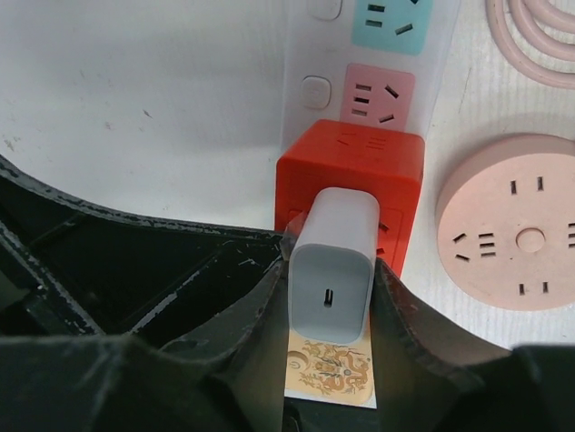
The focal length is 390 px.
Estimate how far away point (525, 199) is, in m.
0.204
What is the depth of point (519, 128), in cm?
21.5
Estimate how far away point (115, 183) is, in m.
0.294
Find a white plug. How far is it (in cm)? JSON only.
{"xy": [334, 250], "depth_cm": 12.1}
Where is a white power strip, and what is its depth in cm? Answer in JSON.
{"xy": [366, 47], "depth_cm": 18.5}
